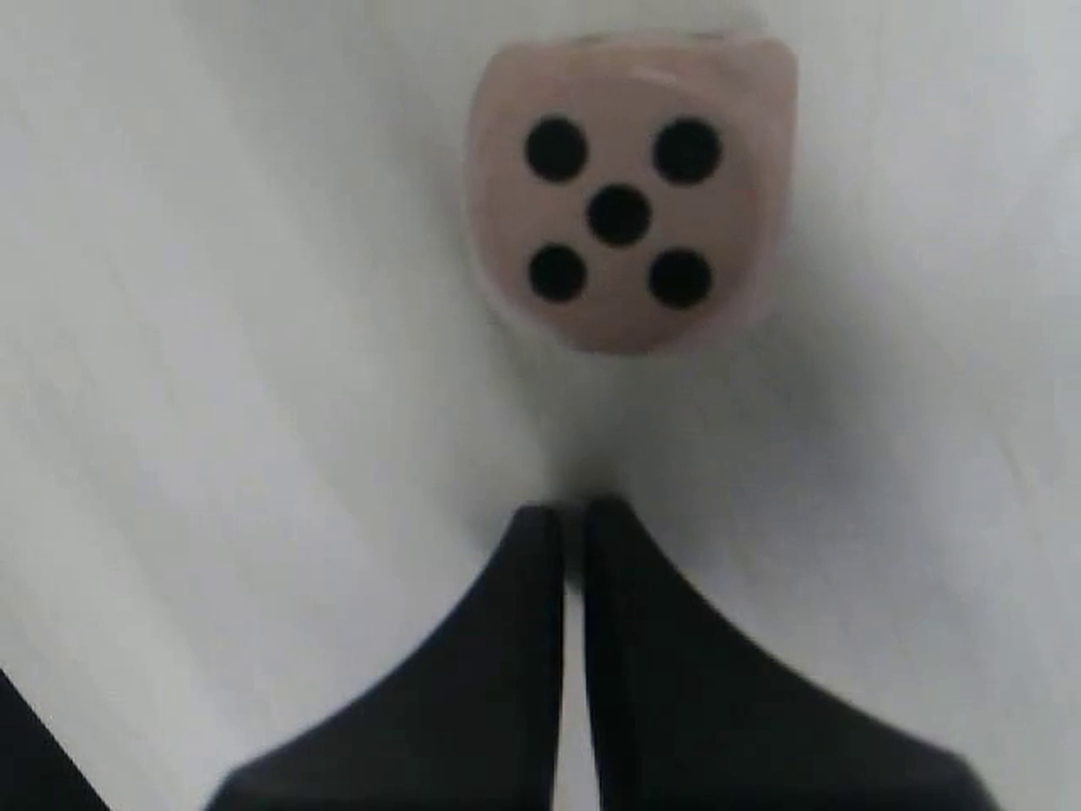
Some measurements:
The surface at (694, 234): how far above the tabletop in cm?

2.8 cm

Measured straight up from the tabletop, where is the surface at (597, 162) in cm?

2.8 cm

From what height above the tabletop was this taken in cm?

10.7 cm

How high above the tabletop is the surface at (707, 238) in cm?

2.8 cm

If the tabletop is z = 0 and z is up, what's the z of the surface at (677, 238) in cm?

2.8 cm

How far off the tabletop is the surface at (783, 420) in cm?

0.0 cm

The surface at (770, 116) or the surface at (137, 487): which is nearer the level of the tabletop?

the surface at (137, 487)

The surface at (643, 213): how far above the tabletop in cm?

2.8 cm

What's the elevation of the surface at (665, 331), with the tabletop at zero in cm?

2.8 cm

